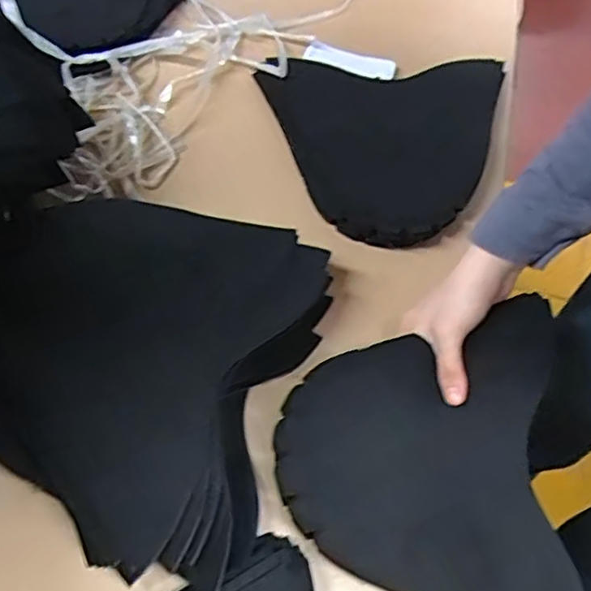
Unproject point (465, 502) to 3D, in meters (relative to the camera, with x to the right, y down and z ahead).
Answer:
(0.123, 0.150, 0.458)

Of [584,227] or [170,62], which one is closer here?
[584,227]

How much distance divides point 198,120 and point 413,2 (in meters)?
0.303

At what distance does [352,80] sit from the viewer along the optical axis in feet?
2.161

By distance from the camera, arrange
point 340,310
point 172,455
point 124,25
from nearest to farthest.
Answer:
1. point 172,455
2. point 340,310
3. point 124,25

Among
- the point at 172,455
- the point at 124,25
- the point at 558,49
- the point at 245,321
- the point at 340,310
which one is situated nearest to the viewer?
the point at 172,455

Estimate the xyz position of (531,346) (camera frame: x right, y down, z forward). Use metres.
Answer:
(0.189, 0.040, 0.504)

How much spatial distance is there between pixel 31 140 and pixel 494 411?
422 mm

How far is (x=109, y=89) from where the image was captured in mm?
640

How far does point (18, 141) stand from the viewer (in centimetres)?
47.4

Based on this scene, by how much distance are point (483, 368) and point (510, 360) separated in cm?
2.4

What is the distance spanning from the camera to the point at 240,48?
0.683m

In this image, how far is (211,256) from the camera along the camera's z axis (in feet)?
1.699

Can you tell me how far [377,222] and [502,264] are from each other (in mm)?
123

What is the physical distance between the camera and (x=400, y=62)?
26.83 inches

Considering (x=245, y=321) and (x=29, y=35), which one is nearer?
(x=245, y=321)

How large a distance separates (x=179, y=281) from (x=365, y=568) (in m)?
0.259

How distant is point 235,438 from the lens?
50.2 centimetres

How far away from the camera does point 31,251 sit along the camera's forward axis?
47.4 cm

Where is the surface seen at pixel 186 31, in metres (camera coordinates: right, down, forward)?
(-0.122, -0.295, 0.677)

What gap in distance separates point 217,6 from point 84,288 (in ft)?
1.300

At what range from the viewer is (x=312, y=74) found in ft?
2.139
